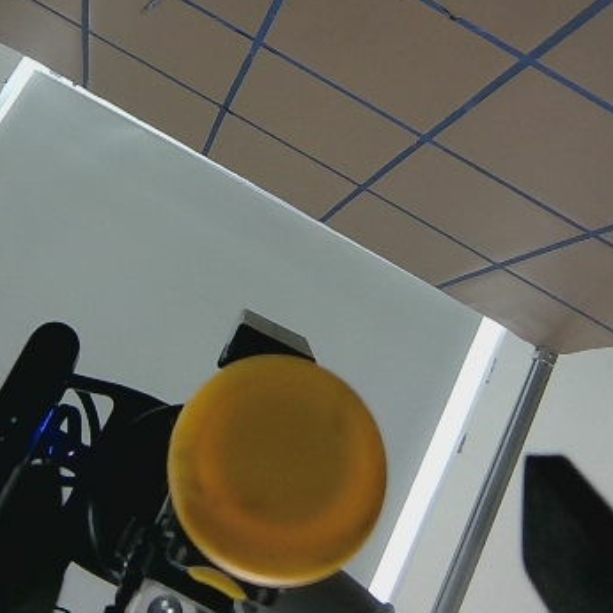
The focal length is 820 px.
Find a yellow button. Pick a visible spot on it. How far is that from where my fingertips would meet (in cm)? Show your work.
Where the fingertips would meet: pixel (287, 484), depth ≈ 16.0 cm
Yellow button: pixel (277, 452), depth ≈ 18.5 cm
Forward = object depth - fingertip depth = 18.5 - 16.0 = 2.5 cm
Right of the fingertips ≈ 0.0 cm
Down from the fingertips ≈ 0.2 cm
Total distance = sqrt(forward^2 + right^2 + down^2) = sqrt(2.5^2 + 0.0^2 + 0.2^2) = 2.5 cm
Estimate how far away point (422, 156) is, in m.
1.062
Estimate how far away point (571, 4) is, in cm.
69.2
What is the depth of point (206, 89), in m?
1.201
